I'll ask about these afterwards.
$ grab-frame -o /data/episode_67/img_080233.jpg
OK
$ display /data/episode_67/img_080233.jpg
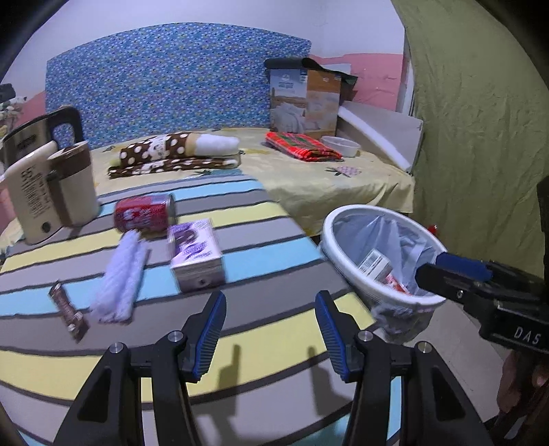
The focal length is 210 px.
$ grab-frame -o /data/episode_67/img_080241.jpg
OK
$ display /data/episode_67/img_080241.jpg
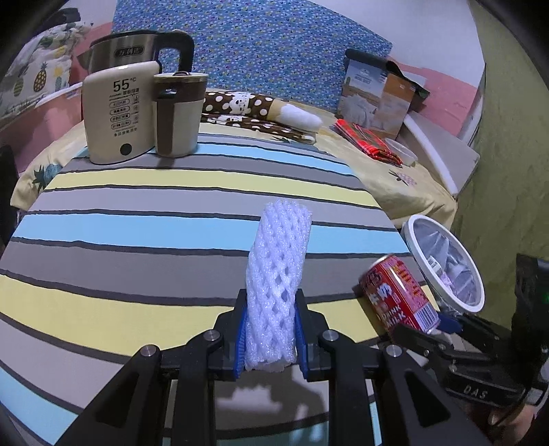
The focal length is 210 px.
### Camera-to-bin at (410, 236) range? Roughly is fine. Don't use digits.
Three hundred two millimetres

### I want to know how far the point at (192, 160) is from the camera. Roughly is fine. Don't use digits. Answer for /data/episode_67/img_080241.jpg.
Two hundred ninety-nine millimetres

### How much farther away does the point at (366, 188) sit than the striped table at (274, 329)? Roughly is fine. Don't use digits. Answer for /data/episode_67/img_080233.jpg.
Five hundred seventy-six millimetres

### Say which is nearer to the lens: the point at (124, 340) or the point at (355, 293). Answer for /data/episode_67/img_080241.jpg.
The point at (124, 340)

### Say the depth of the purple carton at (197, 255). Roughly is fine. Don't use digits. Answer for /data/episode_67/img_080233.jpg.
One hundred eighty-seven millimetres

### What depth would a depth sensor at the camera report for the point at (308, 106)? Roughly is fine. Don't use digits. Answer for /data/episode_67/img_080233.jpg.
One thousand forty-four millimetres

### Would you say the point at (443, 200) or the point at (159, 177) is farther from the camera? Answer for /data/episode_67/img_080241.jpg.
The point at (443, 200)

